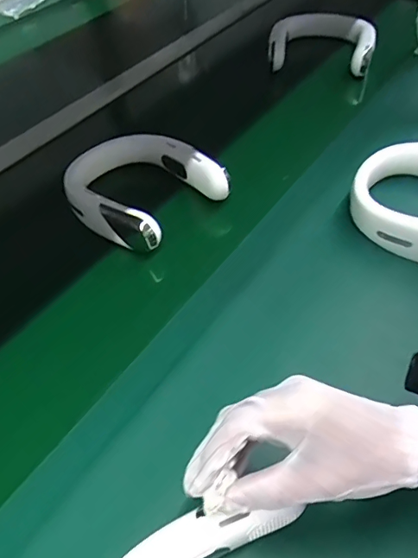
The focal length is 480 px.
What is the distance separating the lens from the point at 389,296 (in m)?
0.619

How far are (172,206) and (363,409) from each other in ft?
1.476

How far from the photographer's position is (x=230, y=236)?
0.705 m

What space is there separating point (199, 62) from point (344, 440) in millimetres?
2030

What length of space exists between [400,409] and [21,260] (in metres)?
1.041

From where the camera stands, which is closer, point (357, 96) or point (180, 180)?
point (180, 180)

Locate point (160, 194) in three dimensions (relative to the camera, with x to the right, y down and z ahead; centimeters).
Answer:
(-7.0, -12.0, 68.9)

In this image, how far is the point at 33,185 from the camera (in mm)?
1125

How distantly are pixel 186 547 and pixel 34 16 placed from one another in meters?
1.232

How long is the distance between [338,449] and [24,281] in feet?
3.427

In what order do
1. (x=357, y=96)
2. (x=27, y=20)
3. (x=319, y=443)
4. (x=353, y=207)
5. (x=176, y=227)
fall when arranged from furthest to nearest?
(x=27, y=20), (x=357, y=96), (x=176, y=227), (x=353, y=207), (x=319, y=443)

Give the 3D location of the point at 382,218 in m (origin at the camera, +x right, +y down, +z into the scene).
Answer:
(0.198, -0.070, 0.558)

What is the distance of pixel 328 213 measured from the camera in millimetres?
733

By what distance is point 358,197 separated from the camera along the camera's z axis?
1.942ft

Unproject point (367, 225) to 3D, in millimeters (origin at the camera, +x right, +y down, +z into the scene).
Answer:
(191, -65, 585)

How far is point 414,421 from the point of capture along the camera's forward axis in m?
0.311

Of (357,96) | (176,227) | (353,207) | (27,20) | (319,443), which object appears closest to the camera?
(319,443)

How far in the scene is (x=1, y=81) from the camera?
1253 mm

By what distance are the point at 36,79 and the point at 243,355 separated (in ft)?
3.175

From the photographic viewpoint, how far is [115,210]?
585 millimetres

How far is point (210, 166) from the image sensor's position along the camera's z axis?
0.640m

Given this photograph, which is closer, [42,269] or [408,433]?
[408,433]

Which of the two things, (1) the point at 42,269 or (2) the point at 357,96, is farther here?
(1) the point at 42,269
